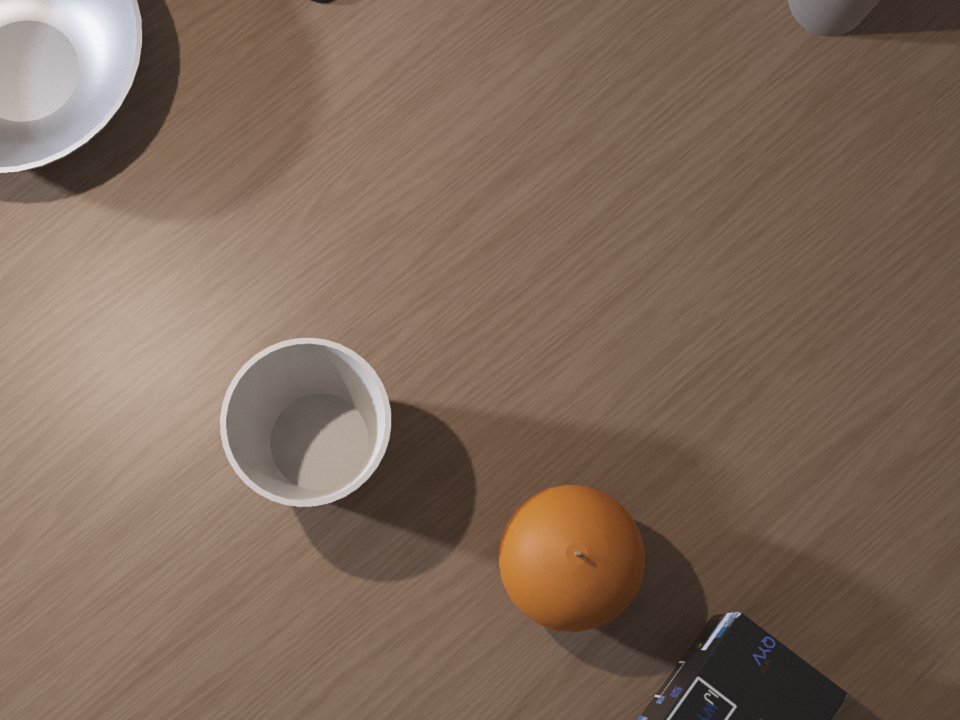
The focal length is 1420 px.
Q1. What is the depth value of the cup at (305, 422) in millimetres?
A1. about 789 millimeters

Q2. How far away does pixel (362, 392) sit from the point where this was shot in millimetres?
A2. about 756 millimeters

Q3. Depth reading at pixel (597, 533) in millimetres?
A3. about 715 millimeters

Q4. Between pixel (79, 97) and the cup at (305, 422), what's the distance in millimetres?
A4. about 234 millimeters

